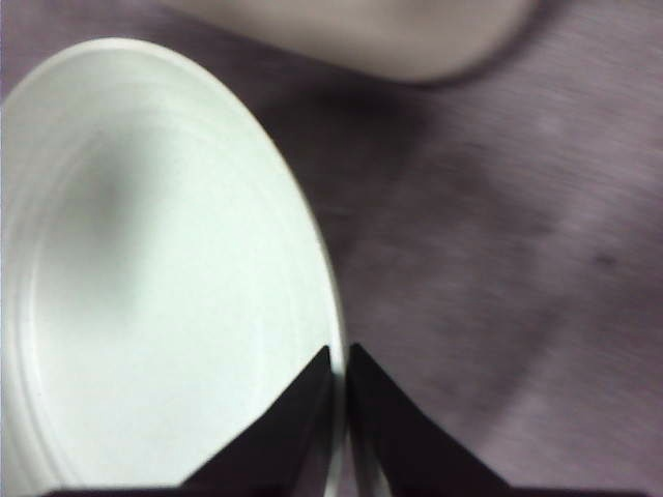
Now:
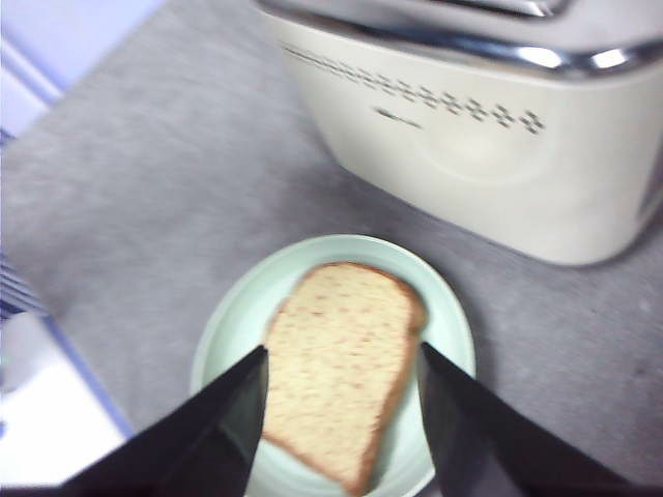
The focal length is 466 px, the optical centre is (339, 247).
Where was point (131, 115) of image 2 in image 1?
out of view
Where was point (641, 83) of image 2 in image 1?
out of view
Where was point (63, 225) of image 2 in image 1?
out of view
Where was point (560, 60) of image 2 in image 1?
out of view
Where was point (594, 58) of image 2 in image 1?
out of view
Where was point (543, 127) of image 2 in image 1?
out of view
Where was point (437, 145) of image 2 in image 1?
out of view
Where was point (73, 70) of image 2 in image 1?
out of view
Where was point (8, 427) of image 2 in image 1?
out of view
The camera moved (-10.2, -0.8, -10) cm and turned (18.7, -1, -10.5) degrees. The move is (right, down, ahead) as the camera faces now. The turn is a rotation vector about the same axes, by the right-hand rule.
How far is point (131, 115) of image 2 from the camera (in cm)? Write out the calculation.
In image 1: out of view, so can't triangulate
Estimated depth ~ 59.5 cm
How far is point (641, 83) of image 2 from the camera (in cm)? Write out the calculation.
In image 1: out of view, so can't triangulate
Estimated depth ~ 17.8 cm
